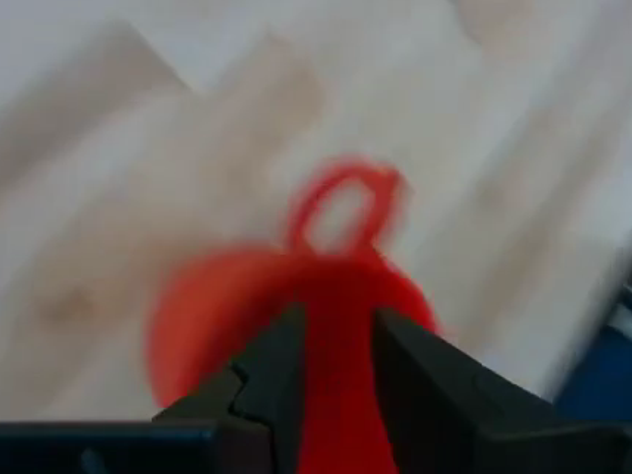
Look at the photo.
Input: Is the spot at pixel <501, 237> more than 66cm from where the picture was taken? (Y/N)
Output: N.
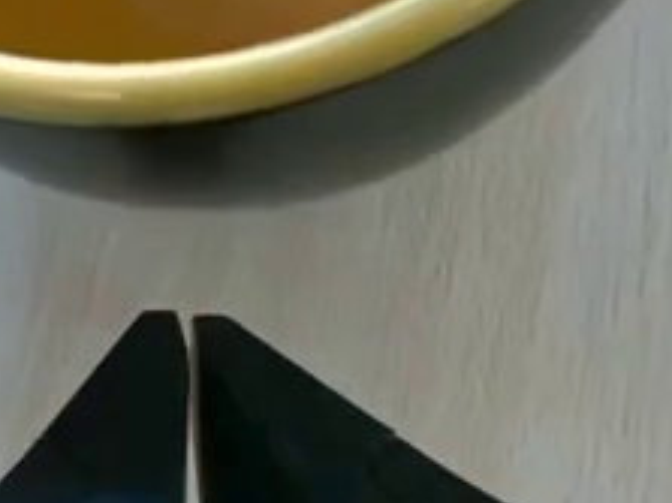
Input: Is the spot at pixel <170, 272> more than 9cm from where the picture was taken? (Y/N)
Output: Y.
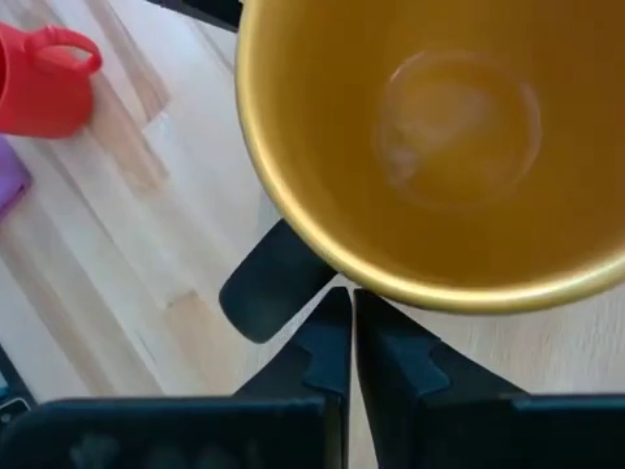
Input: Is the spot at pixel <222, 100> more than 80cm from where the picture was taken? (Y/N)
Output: N.
